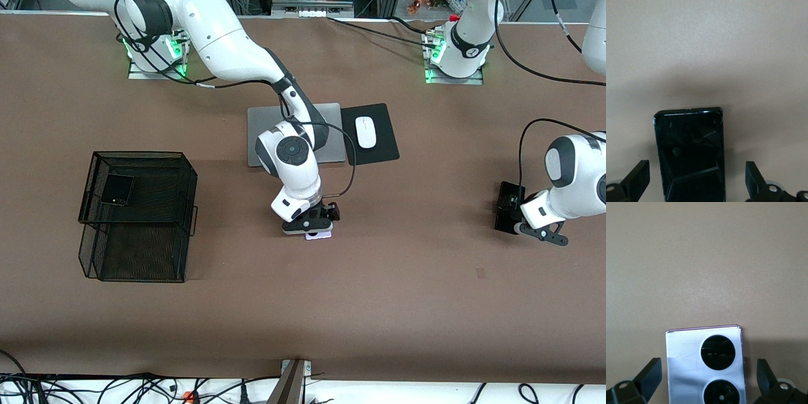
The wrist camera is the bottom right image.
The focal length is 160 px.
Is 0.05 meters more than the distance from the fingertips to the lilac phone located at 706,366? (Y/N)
Y.
